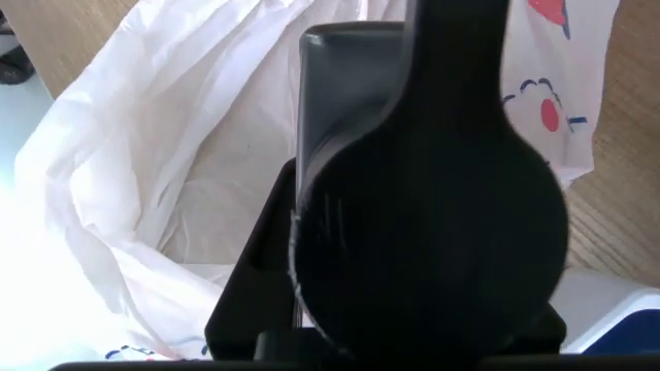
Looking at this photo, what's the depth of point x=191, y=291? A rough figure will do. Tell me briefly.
The camera sees point x=191, y=291 at a depth of 7 in.
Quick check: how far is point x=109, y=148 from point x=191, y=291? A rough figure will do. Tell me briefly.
The estimated distance from point x=191, y=291 to point x=109, y=148 is 5 in.
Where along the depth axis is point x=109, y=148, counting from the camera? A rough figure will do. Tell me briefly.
The picture puts point x=109, y=148 at a depth of 9 in.
